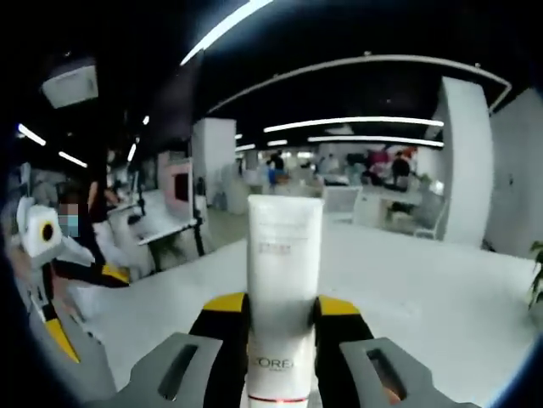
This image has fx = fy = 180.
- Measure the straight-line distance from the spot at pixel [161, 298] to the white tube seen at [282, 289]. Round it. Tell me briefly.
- ~0.5m
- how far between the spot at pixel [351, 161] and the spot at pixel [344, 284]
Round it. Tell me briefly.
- My estimate is 4.5m.
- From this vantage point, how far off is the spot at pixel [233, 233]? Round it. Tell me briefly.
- Approximately 2.9m.
